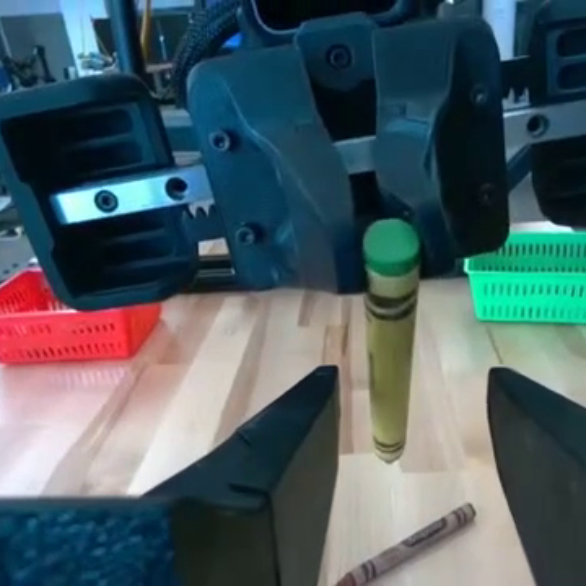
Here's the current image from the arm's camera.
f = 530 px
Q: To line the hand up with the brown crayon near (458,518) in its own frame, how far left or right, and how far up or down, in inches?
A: 1.6 in right, then 6.5 in down
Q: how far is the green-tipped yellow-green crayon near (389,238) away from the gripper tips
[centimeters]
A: ~4.6 cm
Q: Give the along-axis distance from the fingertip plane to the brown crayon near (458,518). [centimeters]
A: ~14.1 cm
